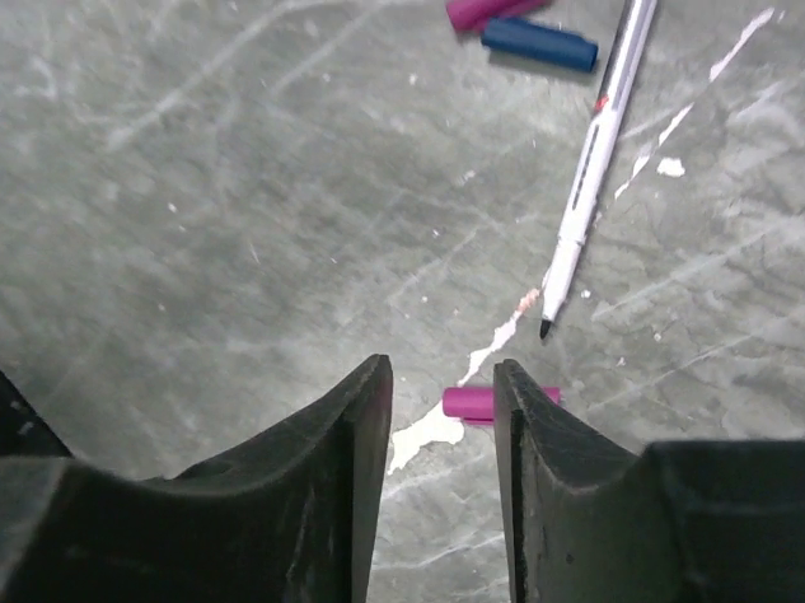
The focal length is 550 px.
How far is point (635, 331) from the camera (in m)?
0.195
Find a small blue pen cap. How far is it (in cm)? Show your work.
Position in the image: (515, 37)
Edges: (485, 28), (597, 56)
Size in the image = √((597 − 485)² + (56 − 28)²) = 115 px
Real size ≈ 4.3 cm
Depth = focal length × real size / size in the image = 550 × 4.3 / 115 = 20.6 cm
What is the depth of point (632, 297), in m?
0.196
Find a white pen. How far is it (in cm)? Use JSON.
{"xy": [553, 280], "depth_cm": 19.7}
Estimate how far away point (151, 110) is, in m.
0.250
